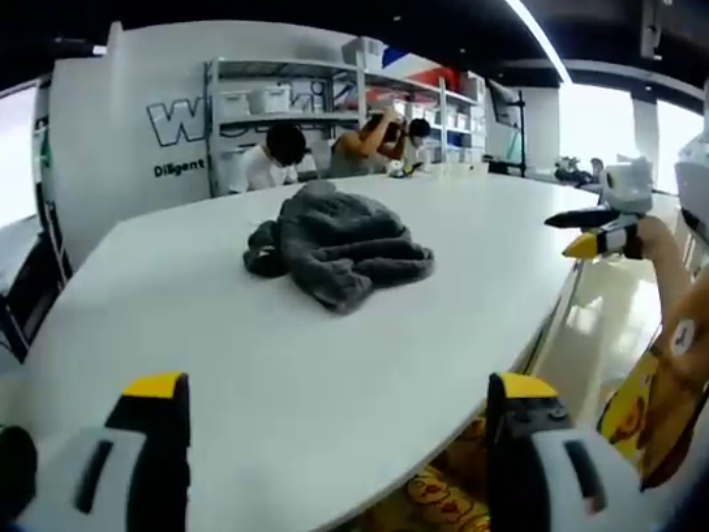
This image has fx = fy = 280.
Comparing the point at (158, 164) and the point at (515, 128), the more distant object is the point at (158, 164).
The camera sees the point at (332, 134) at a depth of 386 cm.
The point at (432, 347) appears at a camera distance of 23 cm.
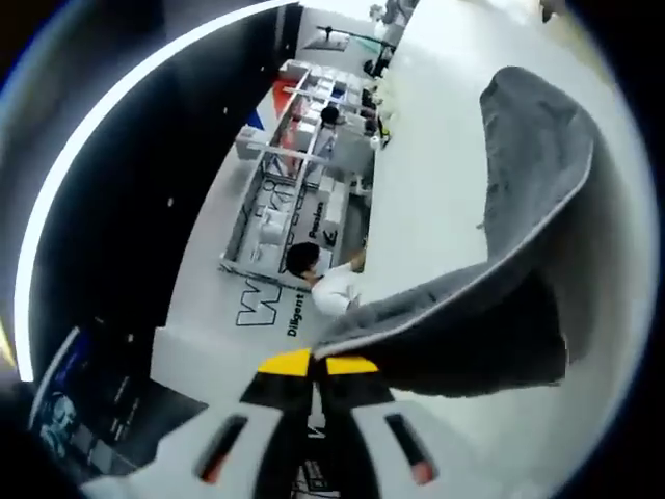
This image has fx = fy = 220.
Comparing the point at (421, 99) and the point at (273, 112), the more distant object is the point at (273, 112).
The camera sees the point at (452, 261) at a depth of 48 cm.
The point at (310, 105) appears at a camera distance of 392 cm.
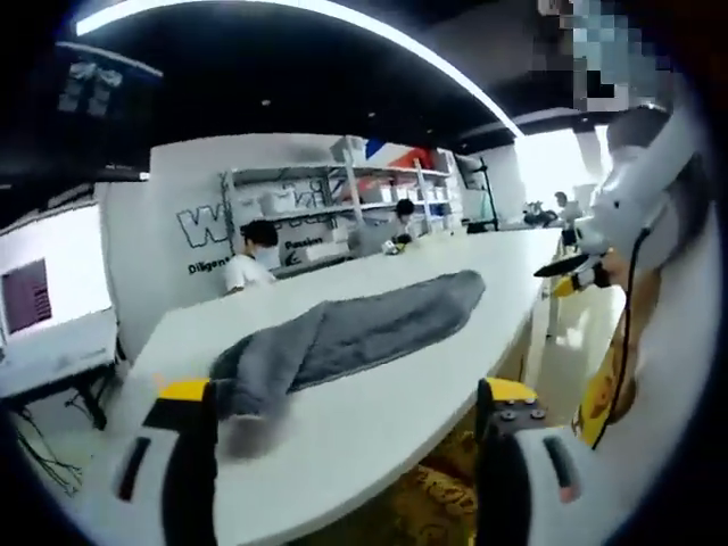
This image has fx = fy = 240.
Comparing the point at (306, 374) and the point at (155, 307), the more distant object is the point at (155, 307).
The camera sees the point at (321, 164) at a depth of 327 cm.
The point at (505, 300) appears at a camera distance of 45 cm.
